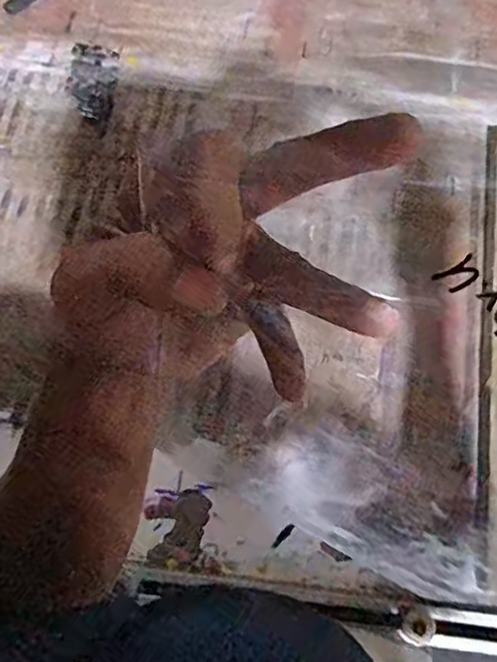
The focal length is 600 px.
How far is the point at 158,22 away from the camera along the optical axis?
86.6cm

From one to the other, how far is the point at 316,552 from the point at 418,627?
13.0 cm

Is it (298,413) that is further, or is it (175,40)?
(175,40)

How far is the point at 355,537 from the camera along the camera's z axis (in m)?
0.679

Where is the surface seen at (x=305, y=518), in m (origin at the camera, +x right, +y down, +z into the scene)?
(0.065, 0.206, 0.687)

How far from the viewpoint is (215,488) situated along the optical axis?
702mm

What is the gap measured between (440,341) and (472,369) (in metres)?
0.049

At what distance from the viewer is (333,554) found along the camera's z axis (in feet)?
2.213

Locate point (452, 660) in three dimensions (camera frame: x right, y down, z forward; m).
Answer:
(0.202, 0.322, 0.611)

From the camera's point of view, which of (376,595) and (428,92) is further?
(428,92)

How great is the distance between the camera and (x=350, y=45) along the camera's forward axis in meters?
0.860

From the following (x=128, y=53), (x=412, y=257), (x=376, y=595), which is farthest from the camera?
(x=128, y=53)

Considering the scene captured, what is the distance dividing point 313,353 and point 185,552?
25.6cm

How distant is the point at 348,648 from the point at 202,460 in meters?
0.278

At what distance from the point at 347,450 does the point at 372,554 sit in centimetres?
11.1

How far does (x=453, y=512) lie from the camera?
662mm

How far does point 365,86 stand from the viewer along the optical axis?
31.55 inches

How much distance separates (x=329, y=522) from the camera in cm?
68.5

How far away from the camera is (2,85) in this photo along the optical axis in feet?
2.790

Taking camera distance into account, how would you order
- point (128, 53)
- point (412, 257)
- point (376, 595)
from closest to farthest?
1. point (376, 595)
2. point (412, 257)
3. point (128, 53)

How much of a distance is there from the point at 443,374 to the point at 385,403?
0.253ft

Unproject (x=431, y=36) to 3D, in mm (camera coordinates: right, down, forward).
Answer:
(277, -444, 851)

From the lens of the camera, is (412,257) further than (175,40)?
No
